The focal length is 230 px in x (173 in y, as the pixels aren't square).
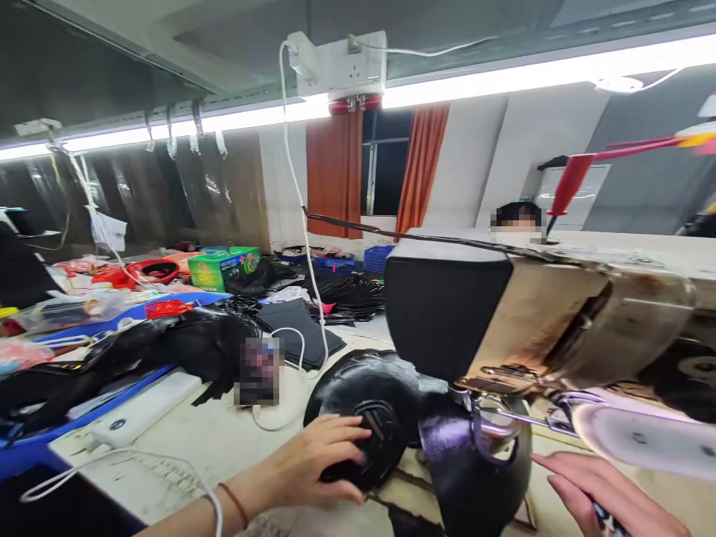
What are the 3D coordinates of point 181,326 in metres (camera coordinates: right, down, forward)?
(-0.391, 0.169, 0.493)

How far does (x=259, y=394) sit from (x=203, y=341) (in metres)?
0.189

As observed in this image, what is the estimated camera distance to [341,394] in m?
0.425

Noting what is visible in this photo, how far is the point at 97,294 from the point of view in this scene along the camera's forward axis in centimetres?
72.3

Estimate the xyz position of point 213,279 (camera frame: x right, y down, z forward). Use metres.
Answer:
(-0.731, 0.069, 1.135)

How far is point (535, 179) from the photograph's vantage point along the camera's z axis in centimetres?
283.8

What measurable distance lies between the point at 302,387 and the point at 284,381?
4.7 cm

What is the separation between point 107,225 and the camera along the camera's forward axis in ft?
3.524

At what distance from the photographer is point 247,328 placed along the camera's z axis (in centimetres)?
56.7

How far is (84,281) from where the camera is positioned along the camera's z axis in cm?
95.1

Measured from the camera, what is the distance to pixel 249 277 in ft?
4.106

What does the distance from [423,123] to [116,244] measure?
10.594 ft

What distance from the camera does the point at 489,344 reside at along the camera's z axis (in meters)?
0.175

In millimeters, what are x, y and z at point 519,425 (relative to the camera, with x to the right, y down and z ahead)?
(175, 228, 271)

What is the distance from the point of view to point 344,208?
3348mm
